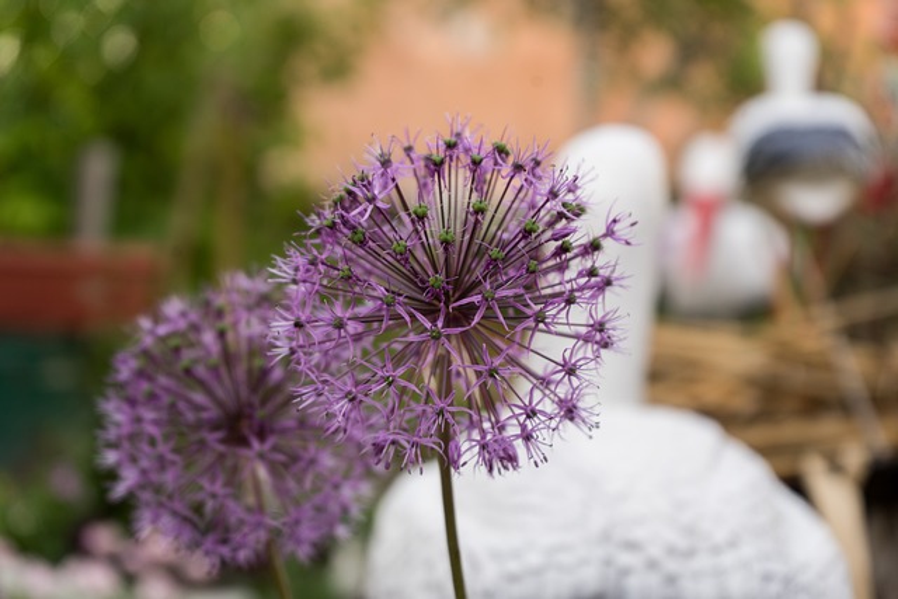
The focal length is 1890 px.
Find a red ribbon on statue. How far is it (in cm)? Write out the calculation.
Pixel: (702, 230)
Edge pixels: (695, 277), (706, 194)
Size in the image = √((706 − 695)² + (277 − 194)²) = 84 px
True size ≈ 13.1 cm
Distance = focal length × true size / size in the image = 1890 × 13.1 / 84 = 294.8 cm
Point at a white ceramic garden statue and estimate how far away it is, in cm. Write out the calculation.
Pixel: (801, 133)
Edge pixels: (778, 21), (821, 225)
Size in the image = √((821 − 778)² + (225 − 21)²) = 208 px
True size ≈ 28.3 cm
Distance = focal length × true size / size in the image = 1890 × 28.3 / 208 = 257.1 cm
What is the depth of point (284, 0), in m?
3.62
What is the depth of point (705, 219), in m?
2.97
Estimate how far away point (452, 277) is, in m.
1.32
